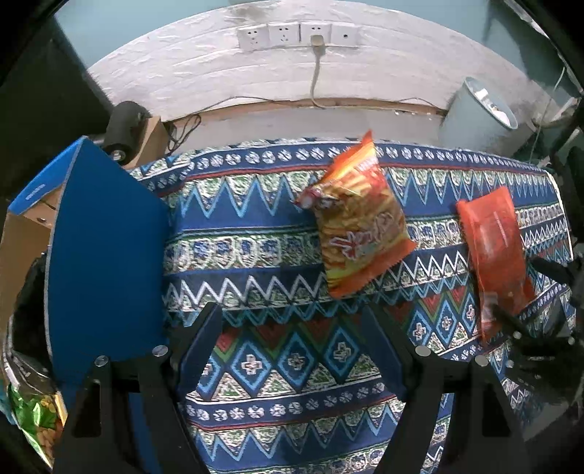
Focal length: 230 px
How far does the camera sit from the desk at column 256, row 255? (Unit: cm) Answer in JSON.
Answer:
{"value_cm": 16.7}
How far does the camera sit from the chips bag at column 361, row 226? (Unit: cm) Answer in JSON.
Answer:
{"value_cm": 13.6}
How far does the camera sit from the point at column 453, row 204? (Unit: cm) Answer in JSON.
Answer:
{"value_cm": 18.4}
